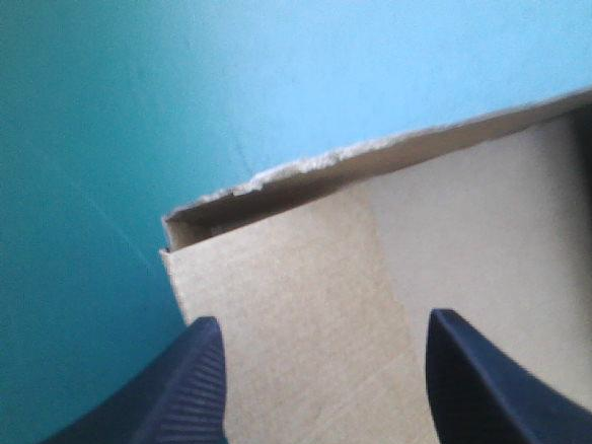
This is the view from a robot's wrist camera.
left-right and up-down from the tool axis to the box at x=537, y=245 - Right by 13.2 cm, then down by 5.2 cm.
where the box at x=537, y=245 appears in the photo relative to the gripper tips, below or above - Above.
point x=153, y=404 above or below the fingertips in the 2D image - Below.
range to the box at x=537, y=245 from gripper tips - 22.8 cm.
